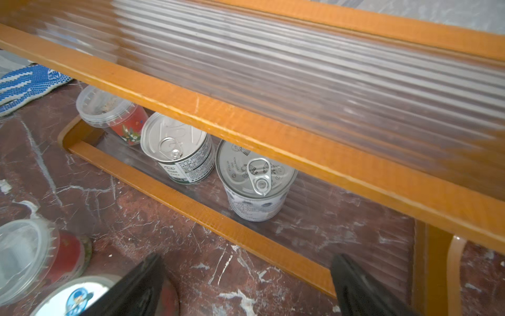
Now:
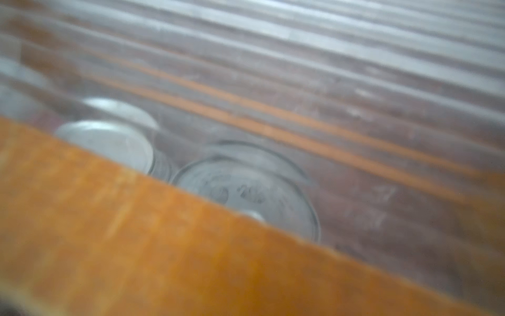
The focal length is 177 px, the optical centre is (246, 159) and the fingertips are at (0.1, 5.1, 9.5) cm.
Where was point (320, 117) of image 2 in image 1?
[319, 118]
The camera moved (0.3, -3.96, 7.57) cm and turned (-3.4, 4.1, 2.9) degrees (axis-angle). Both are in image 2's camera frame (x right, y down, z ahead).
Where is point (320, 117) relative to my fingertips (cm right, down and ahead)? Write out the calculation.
Match in image 1: (319, 118)
Lens distortion: small
Without the rotation = (319, 118) rotated by (3.4, -4.1, -2.9) degrees = (303, 105)
Shift in x = 303 - 320 = -17 px
Pixels from centre = 303 - 246 = 57 px
Depth = (focal length · move right - pixels from centre · move ahead) / shift = (177 · 0.3 - 57 · 7.57) / (-17) = (53.1 - 431.49) / (-17) = -378.39 / (-17) = 22.3 cm
Right of the camera ≈ 9.3 cm
Down from the camera ≈ -4.9 cm
From the fingertips = (right, down, depth) - fingertips = (9.3, -4.9, 22.3) - (0.1, 5.1, 9.5) = (9.2, -10.0, 12.8) cm
Is that point where the fingertips would close? no
